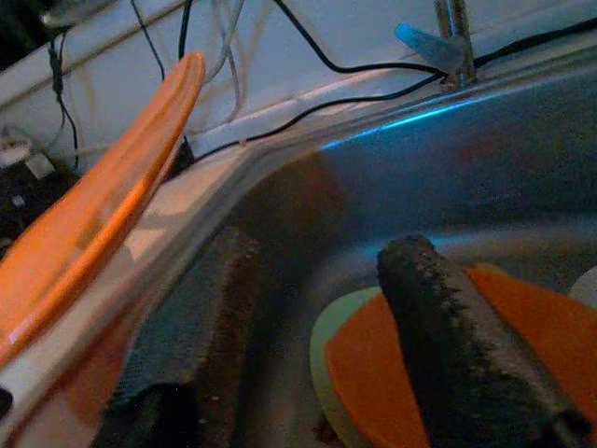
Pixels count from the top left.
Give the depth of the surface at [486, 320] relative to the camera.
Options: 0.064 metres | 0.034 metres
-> 0.064 metres
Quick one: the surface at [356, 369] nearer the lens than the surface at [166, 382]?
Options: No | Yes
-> No
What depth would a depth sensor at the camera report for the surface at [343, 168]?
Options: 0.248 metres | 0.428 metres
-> 0.428 metres
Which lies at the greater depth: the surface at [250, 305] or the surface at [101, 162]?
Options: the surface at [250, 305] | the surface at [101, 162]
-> the surface at [101, 162]
